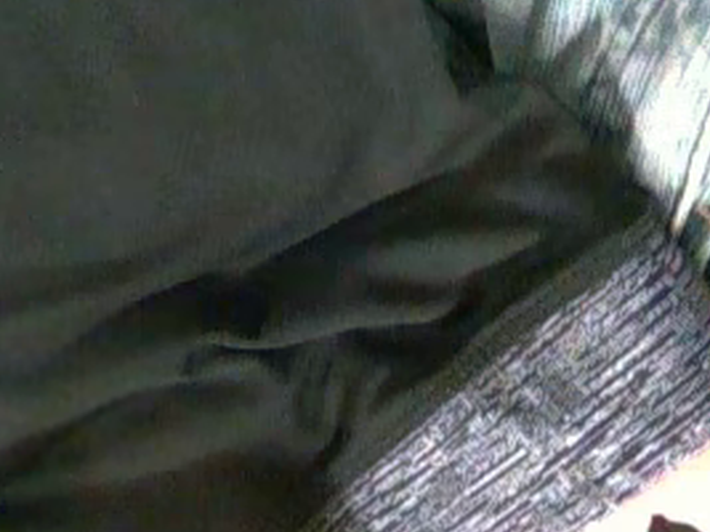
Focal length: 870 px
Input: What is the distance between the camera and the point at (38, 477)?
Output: 0.217 m.
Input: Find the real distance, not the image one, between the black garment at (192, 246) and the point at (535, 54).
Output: 0.095 m.
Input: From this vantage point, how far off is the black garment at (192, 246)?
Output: 0.209 m.
